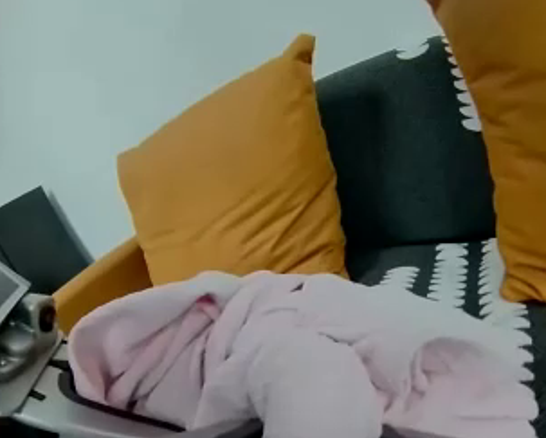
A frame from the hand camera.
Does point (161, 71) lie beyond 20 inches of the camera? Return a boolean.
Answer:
true
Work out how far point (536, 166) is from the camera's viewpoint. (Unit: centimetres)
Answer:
Roughly 16.9 centimetres.
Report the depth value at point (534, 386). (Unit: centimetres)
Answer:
Somewhere near 11.2 centimetres.
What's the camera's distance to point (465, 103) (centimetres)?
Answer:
The depth is 30.9 centimetres.
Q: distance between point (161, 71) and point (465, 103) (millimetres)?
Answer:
718 millimetres
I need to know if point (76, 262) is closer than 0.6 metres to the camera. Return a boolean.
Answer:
false
